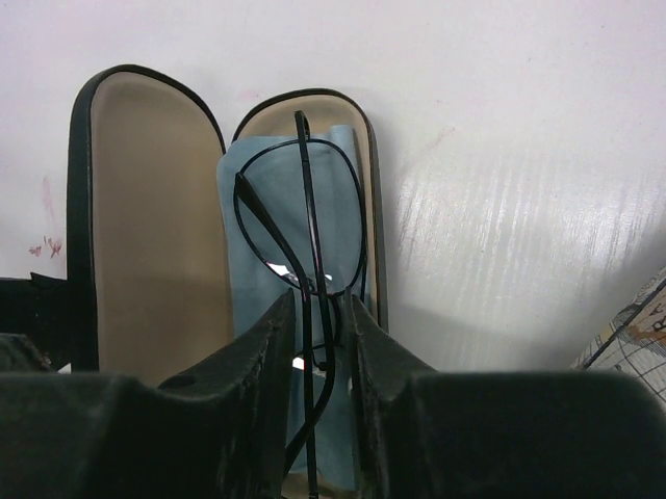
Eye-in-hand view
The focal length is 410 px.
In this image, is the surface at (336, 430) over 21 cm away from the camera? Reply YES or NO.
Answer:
NO
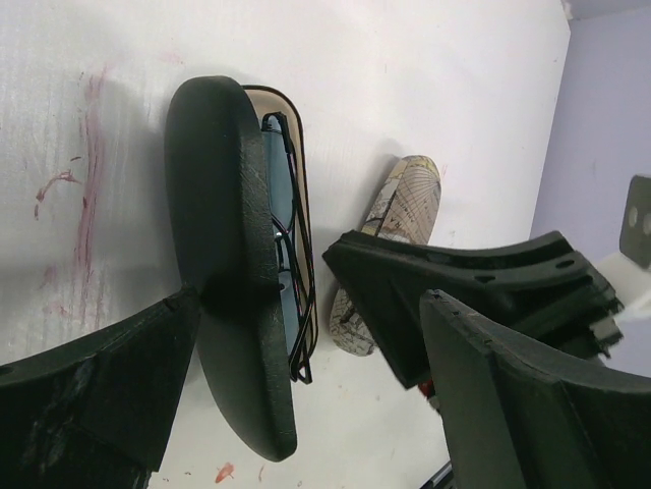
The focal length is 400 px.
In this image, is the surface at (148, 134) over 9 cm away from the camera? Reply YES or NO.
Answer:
YES
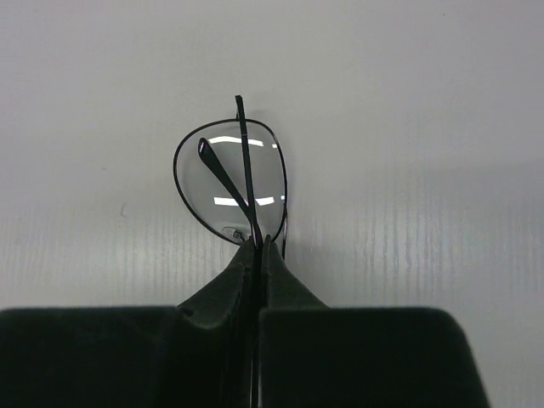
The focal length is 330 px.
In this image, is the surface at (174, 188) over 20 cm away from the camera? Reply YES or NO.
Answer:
NO
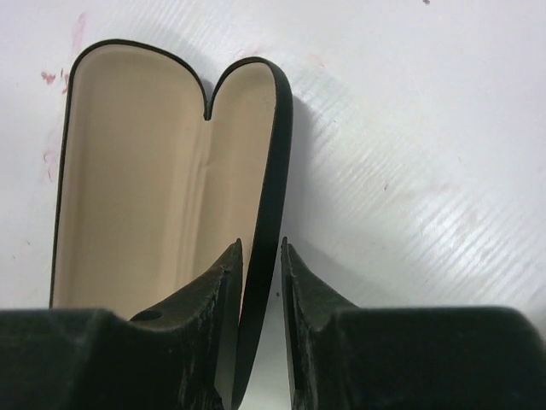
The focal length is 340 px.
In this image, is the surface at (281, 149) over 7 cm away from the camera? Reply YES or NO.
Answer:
YES
